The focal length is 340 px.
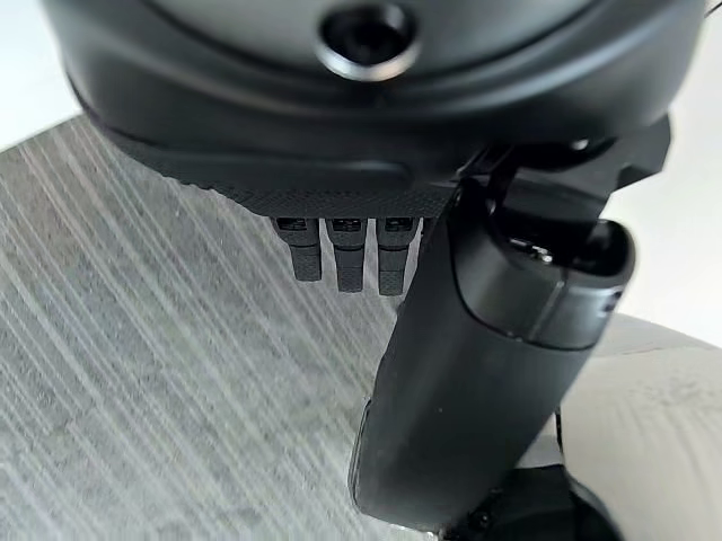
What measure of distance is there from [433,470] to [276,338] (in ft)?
1.616

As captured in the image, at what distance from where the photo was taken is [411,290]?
0.234 ft

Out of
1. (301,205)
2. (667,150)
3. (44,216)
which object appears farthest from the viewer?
(44,216)

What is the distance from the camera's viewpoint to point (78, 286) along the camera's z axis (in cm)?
50.1

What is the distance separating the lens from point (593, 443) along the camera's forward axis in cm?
11.7

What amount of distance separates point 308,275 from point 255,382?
1.444 ft

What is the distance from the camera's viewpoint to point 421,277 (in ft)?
0.224

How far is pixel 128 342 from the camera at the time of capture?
51.1 cm

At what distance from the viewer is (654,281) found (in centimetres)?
42.2

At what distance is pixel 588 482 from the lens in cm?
11.1

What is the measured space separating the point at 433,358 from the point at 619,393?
0.103 m

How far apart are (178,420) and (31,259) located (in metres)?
0.318

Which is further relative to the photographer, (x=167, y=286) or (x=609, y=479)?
(x=167, y=286)

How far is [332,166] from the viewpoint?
0.062 m

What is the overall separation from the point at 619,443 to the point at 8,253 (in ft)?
2.401

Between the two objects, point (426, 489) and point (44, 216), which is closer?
point (426, 489)

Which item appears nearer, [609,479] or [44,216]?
[609,479]

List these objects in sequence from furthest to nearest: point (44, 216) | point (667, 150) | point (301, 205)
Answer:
point (44, 216) → point (301, 205) → point (667, 150)

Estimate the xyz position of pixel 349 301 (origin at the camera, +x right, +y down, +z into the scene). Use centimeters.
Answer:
(-4.8, 2.9, 56.9)

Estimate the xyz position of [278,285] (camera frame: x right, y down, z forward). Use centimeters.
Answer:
(-16.0, 0.3, 54.8)

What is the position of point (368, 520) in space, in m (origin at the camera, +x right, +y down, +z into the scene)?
(-0.016, 0.389, 0.565)

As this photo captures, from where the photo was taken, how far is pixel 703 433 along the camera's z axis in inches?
4.51

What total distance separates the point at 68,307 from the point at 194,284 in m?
0.179
